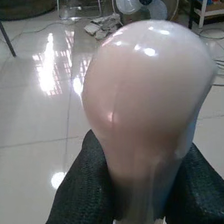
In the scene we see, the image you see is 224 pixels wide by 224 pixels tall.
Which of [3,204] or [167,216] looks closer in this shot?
[167,216]

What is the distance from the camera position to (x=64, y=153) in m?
0.958

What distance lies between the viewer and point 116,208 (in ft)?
0.237

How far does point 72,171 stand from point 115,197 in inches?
0.61

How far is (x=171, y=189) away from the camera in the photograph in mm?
66

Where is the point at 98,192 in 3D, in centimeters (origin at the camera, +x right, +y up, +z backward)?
(-0.3, -2.1, -5.8)

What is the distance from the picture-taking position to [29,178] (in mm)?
884

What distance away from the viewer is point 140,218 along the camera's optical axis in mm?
71

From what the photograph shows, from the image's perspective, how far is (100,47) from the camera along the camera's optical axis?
6.7cm

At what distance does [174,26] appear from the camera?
66 mm

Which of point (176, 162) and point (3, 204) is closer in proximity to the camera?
point (176, 162)

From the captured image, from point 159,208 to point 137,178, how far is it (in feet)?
0.058

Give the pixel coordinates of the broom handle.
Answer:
(144,91)

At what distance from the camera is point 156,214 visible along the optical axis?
0.232 ft

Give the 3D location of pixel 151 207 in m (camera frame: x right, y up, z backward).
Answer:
(0.012, -0.028, -0.066)

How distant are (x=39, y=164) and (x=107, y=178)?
3.076 ft

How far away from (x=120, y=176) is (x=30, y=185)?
0.902 meters
